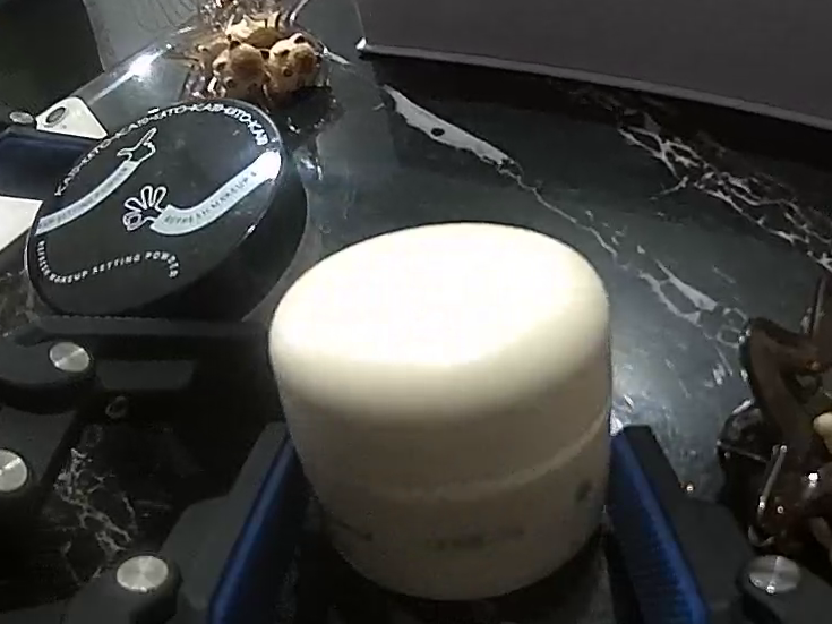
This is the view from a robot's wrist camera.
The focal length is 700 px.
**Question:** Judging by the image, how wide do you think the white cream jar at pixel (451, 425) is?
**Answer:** 5.0cm or so.

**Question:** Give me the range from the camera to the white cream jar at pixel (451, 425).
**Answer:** Roughly 9.1cm from the viewpoint.

